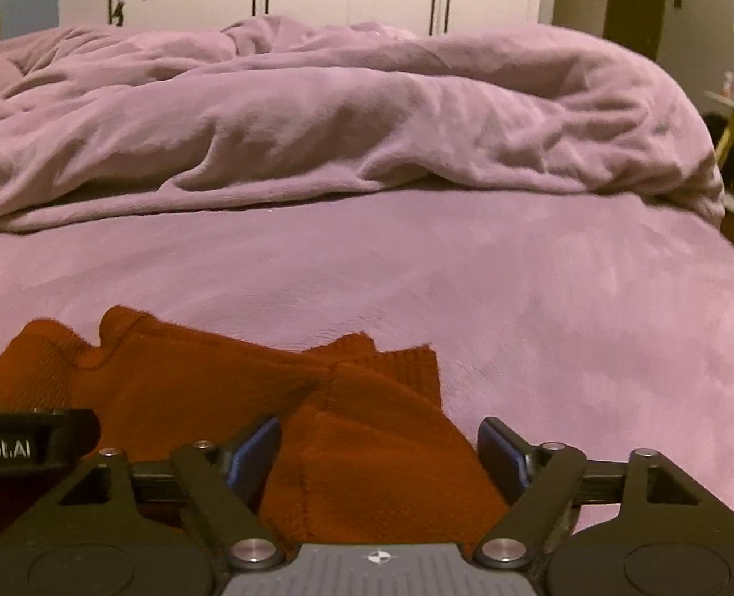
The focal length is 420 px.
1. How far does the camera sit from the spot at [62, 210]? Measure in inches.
13.3 inches.
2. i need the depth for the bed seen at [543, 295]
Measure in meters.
0.233 meters.
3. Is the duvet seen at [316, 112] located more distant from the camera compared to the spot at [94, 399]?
Yes.
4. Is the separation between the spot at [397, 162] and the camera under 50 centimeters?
Yes.
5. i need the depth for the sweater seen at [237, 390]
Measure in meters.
0.143 meters.
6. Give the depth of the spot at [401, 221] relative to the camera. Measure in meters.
0.313 meters.
